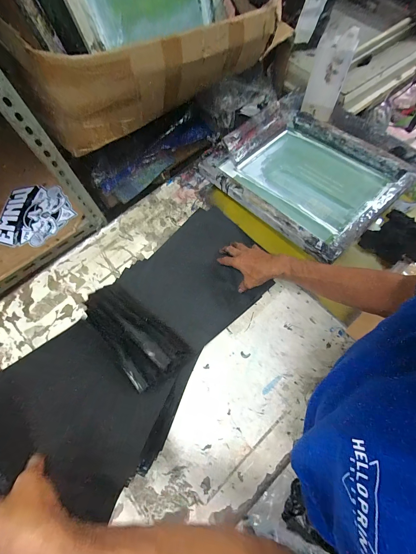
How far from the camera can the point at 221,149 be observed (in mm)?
724

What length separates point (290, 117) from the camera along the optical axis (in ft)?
2.489

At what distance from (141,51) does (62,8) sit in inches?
7.22

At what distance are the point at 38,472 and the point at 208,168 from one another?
0.693 m

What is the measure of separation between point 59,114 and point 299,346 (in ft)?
2.489

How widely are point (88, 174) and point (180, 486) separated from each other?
0.925 metres

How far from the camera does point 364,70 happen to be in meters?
0.863

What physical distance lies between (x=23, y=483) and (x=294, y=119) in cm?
96.6

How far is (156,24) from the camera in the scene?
773 mm

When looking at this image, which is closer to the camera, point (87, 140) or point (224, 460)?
point (224, 460)

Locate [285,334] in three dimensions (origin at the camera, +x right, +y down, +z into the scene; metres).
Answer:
(0.180, 0.132, 0.580)

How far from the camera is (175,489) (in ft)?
1.617

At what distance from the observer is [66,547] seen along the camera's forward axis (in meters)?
0.250

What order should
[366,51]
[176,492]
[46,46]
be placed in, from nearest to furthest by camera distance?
[176,492] < [46,46] < [366,51]

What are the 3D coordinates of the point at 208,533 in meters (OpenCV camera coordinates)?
(0.001, 0.298, 0.299)

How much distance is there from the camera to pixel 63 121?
608 mm

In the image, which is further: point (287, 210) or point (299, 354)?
point (287, 210)

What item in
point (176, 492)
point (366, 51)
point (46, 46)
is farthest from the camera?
point (366, 51)

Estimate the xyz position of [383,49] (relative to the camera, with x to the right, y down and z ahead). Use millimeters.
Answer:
(613, -794, 861)

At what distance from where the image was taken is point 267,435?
1.671 feet

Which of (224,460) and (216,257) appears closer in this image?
(224,460)

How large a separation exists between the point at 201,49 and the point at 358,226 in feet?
1.771

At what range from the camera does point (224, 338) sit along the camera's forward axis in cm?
58.9
